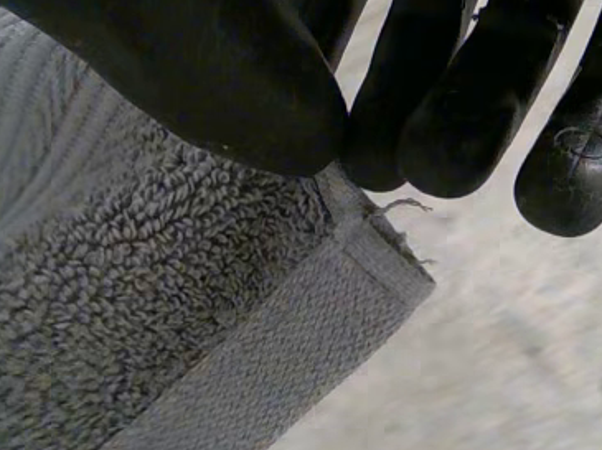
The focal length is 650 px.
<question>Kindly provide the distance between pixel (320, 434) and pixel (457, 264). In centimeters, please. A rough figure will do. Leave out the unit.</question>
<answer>17</answer>
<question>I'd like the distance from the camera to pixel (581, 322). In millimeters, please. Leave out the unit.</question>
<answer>498</answer>
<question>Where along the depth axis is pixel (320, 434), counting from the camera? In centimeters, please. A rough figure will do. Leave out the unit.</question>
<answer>49</answer>
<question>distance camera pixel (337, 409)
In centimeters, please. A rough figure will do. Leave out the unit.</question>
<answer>50</answer>
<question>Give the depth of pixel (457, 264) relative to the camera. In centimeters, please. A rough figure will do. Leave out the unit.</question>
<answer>52</answer>
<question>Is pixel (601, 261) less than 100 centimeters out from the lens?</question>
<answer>Yes.</answer>
